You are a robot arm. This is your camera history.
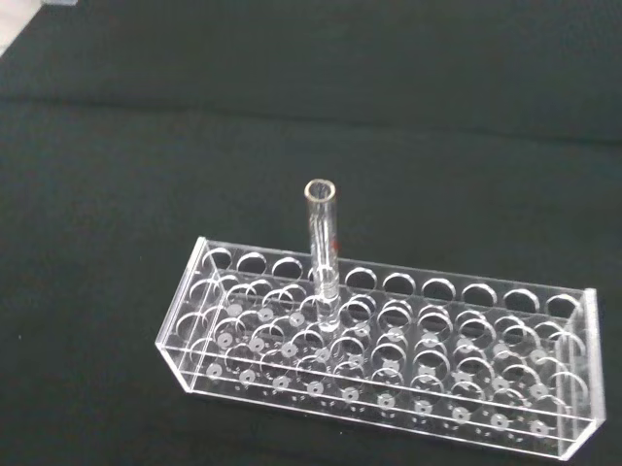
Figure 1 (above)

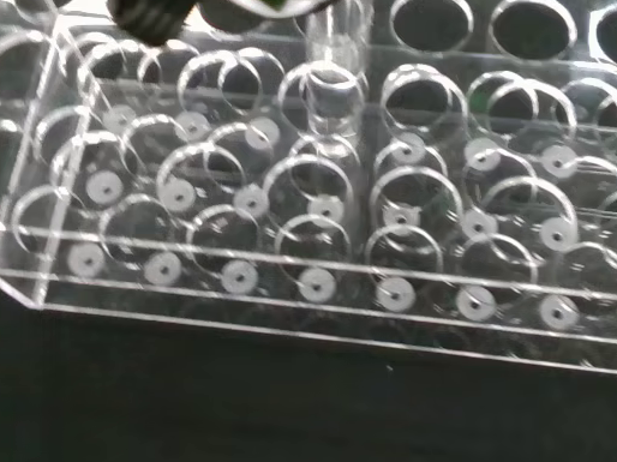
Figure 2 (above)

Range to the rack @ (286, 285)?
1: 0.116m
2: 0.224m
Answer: 2
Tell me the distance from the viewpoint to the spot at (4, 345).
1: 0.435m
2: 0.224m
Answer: 2
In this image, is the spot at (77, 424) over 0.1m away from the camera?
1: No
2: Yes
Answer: 2
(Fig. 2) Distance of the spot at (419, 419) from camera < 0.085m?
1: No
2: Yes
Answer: 1
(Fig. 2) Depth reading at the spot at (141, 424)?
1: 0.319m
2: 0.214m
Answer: 2
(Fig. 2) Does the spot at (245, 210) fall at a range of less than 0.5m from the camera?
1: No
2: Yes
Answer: 2
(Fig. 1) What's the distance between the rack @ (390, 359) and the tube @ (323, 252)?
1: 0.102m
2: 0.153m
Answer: 1
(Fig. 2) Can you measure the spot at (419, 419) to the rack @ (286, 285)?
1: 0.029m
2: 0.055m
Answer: 2
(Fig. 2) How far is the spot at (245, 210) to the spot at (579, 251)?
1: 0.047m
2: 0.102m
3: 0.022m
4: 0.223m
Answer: 2
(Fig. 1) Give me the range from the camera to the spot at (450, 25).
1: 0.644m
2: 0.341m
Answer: 1
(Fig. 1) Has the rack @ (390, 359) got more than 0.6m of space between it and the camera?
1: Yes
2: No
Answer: 2
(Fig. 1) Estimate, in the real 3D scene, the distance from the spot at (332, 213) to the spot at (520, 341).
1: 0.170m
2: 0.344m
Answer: 1
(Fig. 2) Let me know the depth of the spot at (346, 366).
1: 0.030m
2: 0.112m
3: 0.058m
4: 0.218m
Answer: 4
